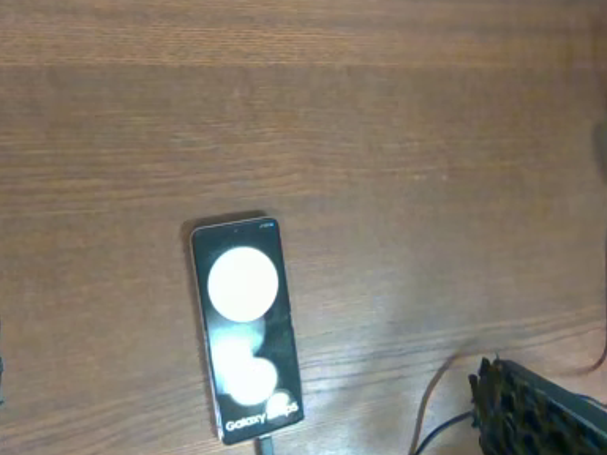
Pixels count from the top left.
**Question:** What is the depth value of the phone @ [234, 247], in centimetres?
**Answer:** 39.0 centimetres

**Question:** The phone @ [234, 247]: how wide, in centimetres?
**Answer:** 6.9 centimetres

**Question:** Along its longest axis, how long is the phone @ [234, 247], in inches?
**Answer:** 6.5 inches

